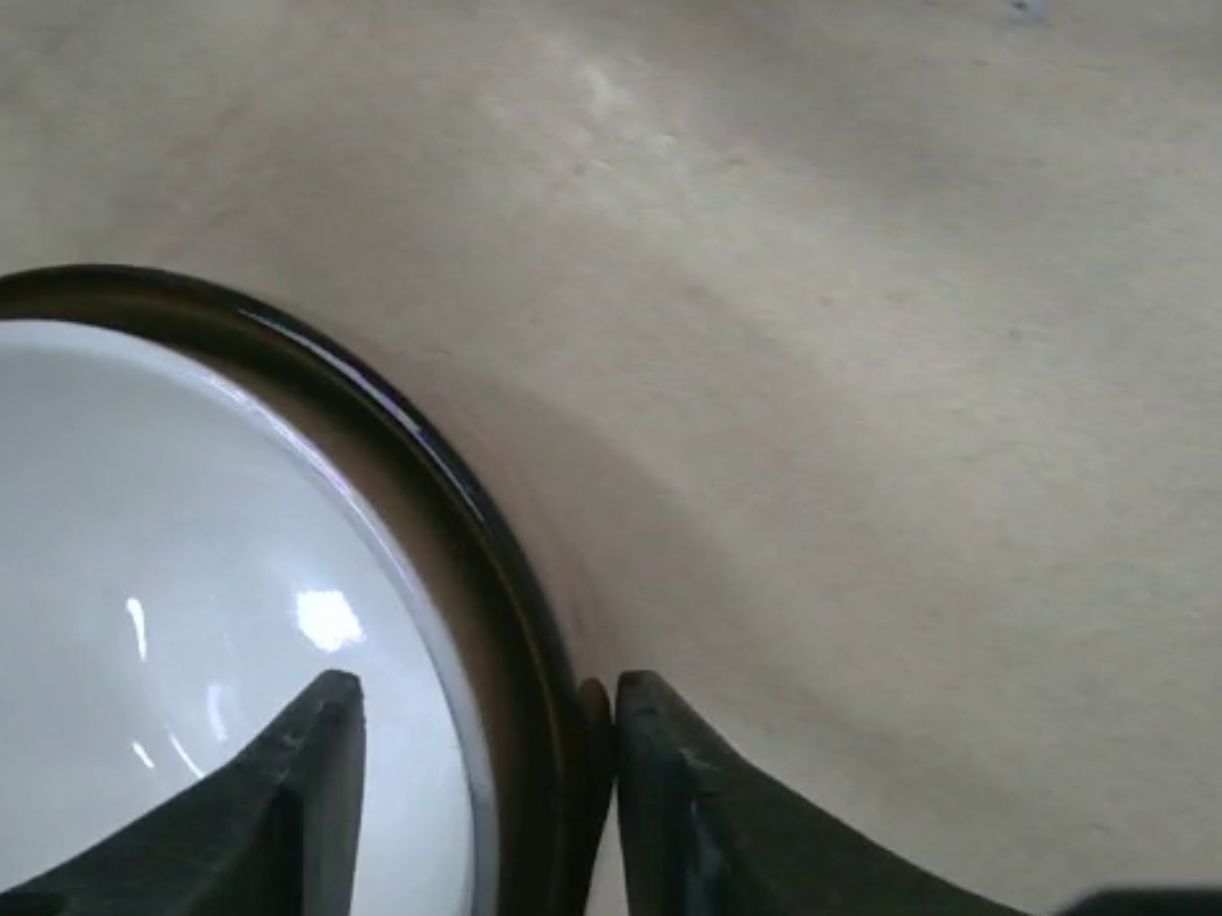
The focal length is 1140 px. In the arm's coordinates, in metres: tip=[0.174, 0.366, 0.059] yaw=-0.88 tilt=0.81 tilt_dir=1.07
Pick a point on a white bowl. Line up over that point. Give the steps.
White bowl: at (74, 558)
Where the gripper would land: (590, 624)
Offset right in the picture: about -0.063 m
Offset up in the picture: about 0.015 m
Picture right, in the arm's axes = (cos(yaw), sin(yaw)) = (cos(-0.88), sin(-0.88)) = (0.637, -0.771)
Picture up, in the arm's axes = (-sin(yaw), cos(yaw)) = (0.771, 0.637)
Move = offset right * picture right + offset up * picture up = -0.063 * (0.637, -0.771) + 0.015 * (0.771, 0.637) = (-0.029, 0.058) m
New position = tip + move = (0.174, 0.366) + (-0.029, 0.058) = (0.145, 0.424) m
Distance to move = sqrt((-0.029)^2 + 0.058^2) = 0.065 m
Lined up to begin with (within 0.02 m)? 0.065 >= 0.02, so no
